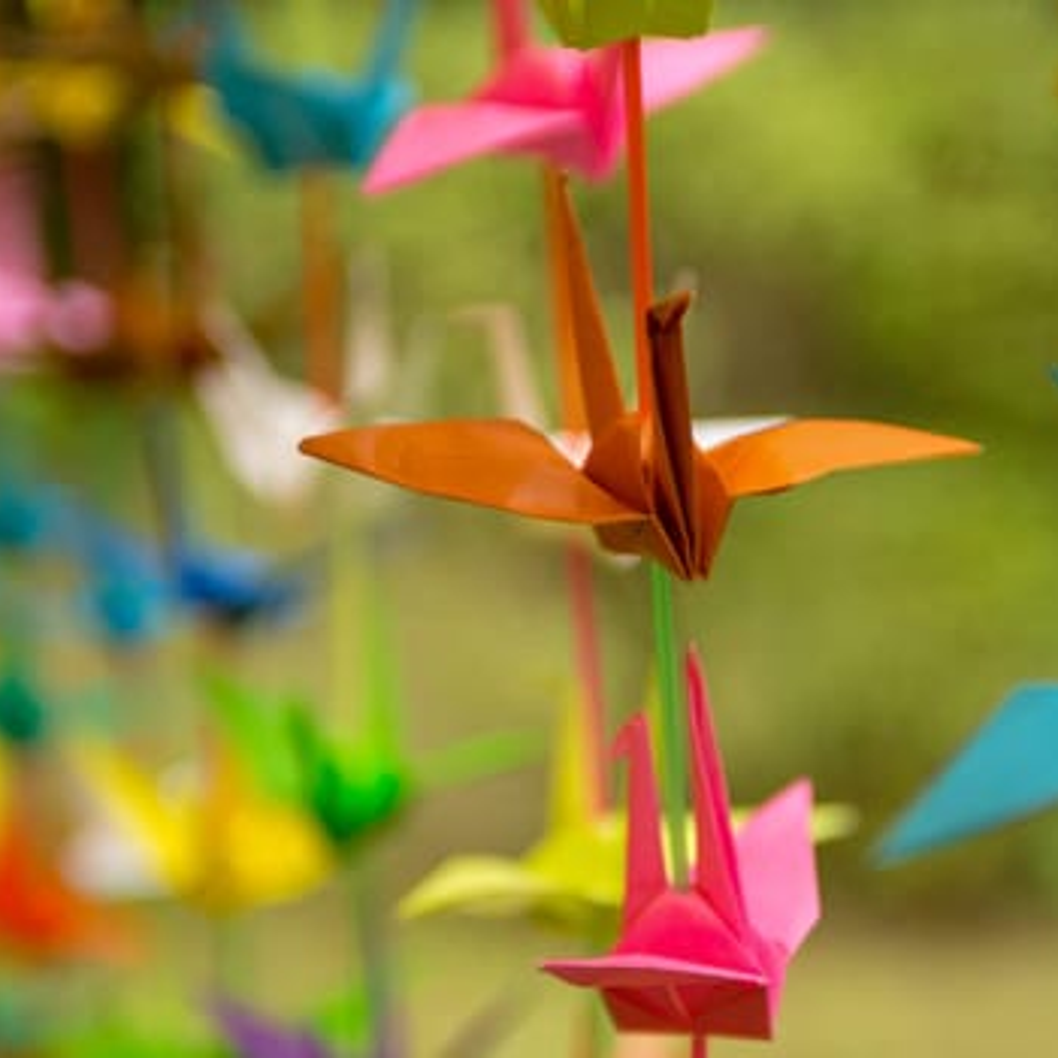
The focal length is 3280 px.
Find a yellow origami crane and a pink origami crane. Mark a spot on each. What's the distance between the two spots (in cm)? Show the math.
Yellow origami crane: at (563, 860), depth: about 82.0 cm
Pink origami crane: at (711, 917), depth: about 66.5 cm
Difference across the image: about 3.5 cm
Depth difference = 82.0 - 66.5 = 15.5 cm
Straight-line distance = sqrt(difference across the image^2 + depth difference^2) = sqrt(3.5^2 + 15.5^2) = 15.9 cm
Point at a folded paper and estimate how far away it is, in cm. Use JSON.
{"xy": [624, 448], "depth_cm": 65.9}
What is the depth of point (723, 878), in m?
0.668
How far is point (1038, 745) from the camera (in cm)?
58.8
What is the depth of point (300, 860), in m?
1.042
